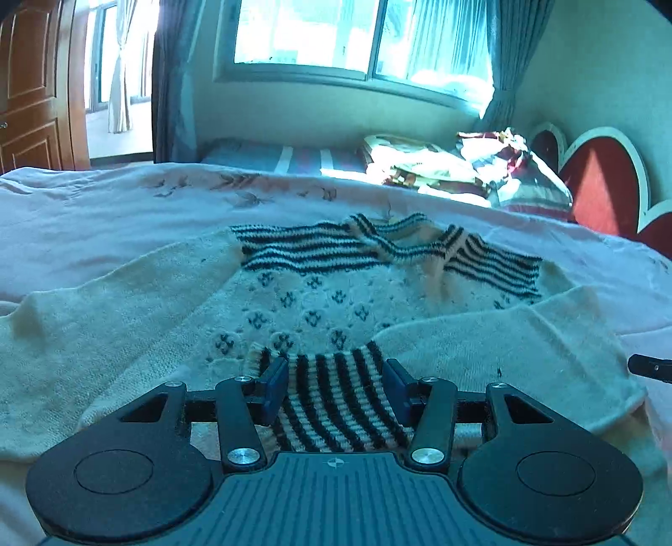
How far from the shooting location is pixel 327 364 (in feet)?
0.582

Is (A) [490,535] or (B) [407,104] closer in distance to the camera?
(A) [490,535]

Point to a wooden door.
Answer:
(30, 87)

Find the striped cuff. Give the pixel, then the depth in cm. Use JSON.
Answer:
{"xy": [336, 403], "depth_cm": 15.7}

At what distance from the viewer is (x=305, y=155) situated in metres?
1.536

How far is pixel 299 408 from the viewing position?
0.152m

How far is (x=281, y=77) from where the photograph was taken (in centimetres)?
145.1

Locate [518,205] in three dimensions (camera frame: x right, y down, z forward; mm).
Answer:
(790, -367, 1158)

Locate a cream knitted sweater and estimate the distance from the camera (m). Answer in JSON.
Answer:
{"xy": [311, 306], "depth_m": 0.217}

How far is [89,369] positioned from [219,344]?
91 millimetres

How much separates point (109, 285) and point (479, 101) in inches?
85.45

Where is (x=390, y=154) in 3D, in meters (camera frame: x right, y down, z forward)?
(0.246, -0.614, 1.308)

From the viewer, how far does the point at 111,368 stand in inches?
5.92

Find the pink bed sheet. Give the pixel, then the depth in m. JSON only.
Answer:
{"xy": [105, 214], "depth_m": 0.288}

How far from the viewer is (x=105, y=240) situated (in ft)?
0.814

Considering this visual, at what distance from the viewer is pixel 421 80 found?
5.263 feet

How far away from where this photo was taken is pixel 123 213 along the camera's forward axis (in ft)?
0.960

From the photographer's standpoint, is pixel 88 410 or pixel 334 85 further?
pixel 334 85

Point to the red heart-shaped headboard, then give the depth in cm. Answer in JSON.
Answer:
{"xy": [596, 189], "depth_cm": 114.3}

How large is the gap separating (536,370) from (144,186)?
477 millimetres

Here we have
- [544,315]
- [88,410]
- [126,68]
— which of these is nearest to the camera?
[88,410]

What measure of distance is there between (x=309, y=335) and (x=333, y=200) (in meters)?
0.220

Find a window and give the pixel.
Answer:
[357, 38]
